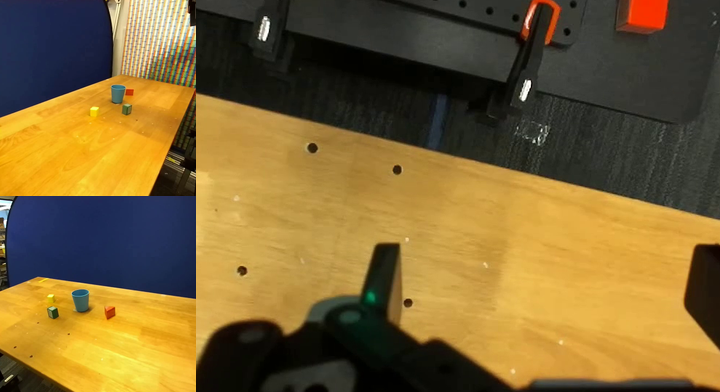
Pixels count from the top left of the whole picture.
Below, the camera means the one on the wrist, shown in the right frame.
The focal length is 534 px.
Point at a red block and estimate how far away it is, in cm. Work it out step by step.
Position in the image: (642, 8)
Endpoints: (618, 5), (668, 12)
Size in pixels = sqrt((668 - 618)^2 + (12 - 5)^2) = 50 px
Physical size ≈ 4.7 cm
Distance from the camera = focal length * physical size / size in pixels = 534 * 4.7 / 50 = 50.2 cm
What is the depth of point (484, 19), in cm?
49.8
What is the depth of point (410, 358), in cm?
9.2
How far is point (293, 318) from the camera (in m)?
0.517
